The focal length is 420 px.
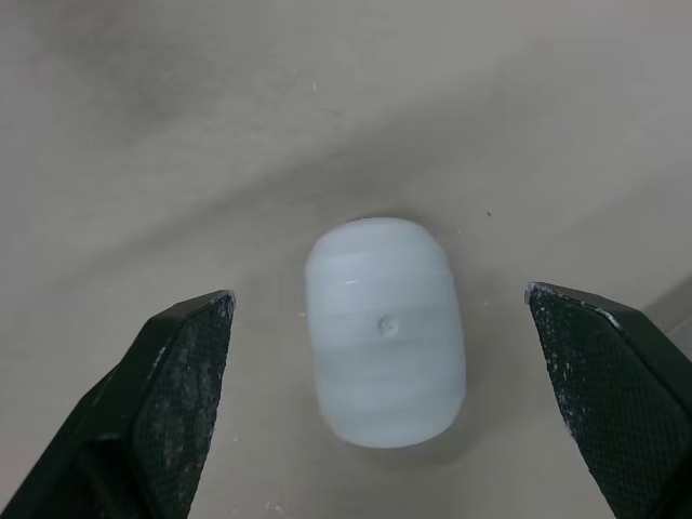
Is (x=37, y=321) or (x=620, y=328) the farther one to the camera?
(x=37, y=321)

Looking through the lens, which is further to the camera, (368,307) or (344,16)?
(344,16)

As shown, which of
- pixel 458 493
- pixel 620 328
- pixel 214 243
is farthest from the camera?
pixel 214 243

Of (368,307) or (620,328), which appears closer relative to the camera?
(620,328)

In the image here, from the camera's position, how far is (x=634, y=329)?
0.070 m

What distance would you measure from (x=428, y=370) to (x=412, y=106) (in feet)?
0.272

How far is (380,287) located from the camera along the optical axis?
112mm

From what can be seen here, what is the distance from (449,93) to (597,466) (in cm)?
11.1

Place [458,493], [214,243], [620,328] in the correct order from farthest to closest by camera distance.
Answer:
[214,243], [458,493], [620,328]

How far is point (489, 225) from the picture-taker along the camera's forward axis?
0.419ft

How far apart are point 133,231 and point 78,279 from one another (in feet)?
0.070

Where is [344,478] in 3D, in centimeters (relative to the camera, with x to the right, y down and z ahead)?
(-0.1, 5.5, 10.8)

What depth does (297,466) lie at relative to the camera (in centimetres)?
10.8

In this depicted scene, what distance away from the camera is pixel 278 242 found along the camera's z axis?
0.420ft

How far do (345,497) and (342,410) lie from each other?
0.070 ft

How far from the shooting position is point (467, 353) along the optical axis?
0.113m

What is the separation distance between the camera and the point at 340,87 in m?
0.139

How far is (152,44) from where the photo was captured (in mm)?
144

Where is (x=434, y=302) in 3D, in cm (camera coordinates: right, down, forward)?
(2.3, 1.1, 11.5)

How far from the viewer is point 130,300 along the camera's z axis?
0.125m

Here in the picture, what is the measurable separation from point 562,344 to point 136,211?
0.122m

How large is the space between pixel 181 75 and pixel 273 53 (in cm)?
3.1

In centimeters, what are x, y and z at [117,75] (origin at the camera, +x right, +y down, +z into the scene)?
(-7.8, -6.2, 14.2)
